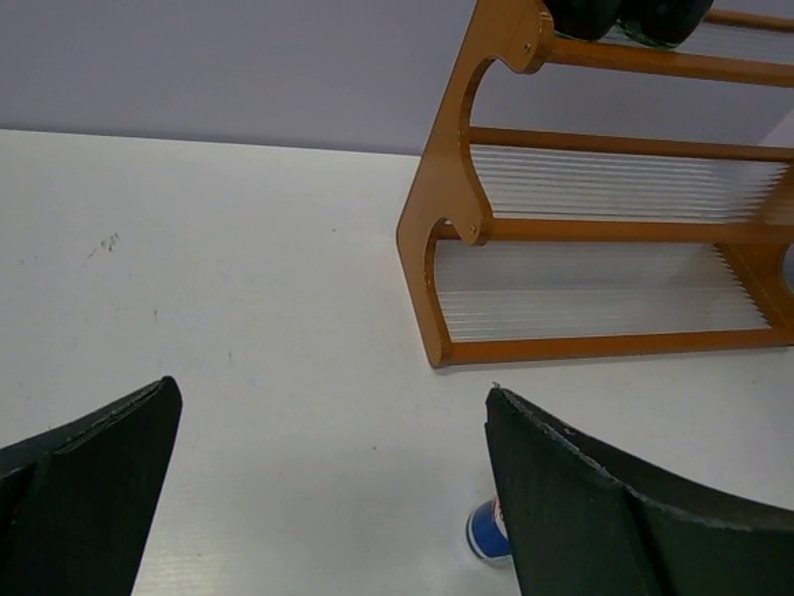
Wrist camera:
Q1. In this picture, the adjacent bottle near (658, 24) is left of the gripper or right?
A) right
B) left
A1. A

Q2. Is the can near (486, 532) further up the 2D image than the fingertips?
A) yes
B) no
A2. B

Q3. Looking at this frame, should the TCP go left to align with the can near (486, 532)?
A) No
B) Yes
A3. A

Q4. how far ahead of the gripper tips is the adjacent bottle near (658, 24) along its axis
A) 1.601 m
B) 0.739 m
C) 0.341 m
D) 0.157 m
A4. C

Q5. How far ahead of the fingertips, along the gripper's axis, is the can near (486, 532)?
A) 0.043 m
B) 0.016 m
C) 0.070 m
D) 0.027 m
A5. C

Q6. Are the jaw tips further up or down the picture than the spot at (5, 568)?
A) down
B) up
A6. B

